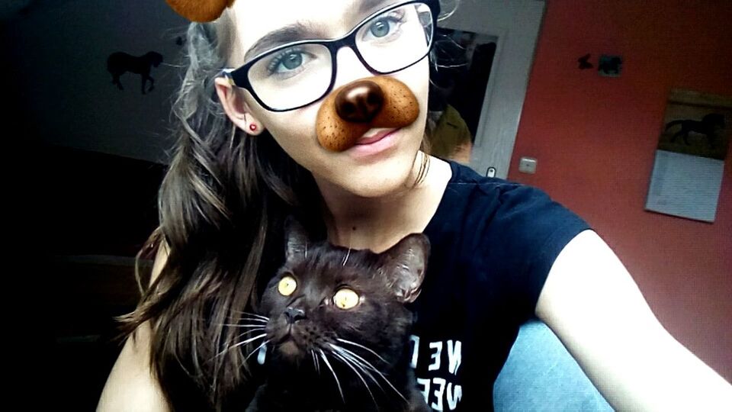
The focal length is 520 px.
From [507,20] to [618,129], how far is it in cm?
14

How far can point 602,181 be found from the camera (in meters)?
0.47

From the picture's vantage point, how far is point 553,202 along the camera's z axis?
1.42 feet

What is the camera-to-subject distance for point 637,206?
45 centimetres

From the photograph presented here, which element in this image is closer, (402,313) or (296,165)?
(402,313)

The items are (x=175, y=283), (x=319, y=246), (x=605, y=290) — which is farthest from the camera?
(x=175, y=283)

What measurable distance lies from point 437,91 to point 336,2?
12 cm

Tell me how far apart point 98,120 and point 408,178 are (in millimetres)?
301

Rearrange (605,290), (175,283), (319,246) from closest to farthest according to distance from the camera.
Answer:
1. (605,290)
2. (319,246)
3. (175,283)

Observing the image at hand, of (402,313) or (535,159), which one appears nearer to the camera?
(402,313)

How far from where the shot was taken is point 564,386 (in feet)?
1.40

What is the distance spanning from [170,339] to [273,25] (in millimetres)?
299

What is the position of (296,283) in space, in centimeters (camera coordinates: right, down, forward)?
(-5, 6, 39)

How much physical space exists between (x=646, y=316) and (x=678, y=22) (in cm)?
26

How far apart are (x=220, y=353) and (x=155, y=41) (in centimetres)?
29

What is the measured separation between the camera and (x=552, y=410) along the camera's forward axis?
43 centimetres

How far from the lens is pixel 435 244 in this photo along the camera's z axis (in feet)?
1.41

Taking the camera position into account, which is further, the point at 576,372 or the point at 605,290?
the point at 576,372

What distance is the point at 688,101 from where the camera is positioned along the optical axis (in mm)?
437

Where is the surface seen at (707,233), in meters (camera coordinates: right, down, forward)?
(0.28, 0.02, 0.43)

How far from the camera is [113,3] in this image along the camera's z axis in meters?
0.48

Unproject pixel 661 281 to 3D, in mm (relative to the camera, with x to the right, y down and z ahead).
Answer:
(249, 63, 442)

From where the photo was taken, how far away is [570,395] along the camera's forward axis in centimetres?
42
